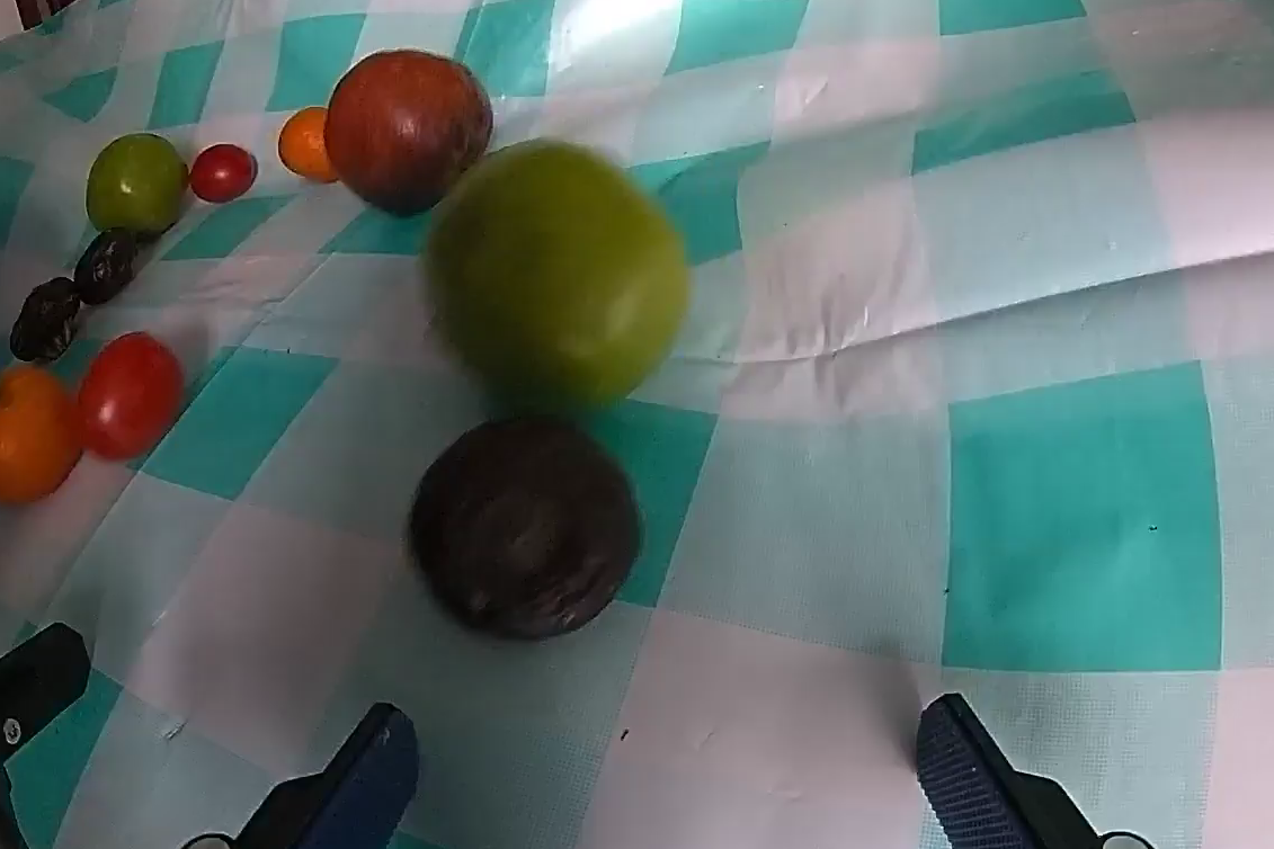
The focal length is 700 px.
Across, is the dark round fruit at <525, 520> bigger than 0.02 m?
A: No
B: Yes
B
What is the distance between the camera and the red tomato at <131, 393>?
A: 0.335 m
B: 0.157 m
B
Could you check which is nearer to the camera, the big green fruit at <136, 175> or the dark round fruit at <525, 520>?
A: the dark round fruit
B: the big green fruit
A
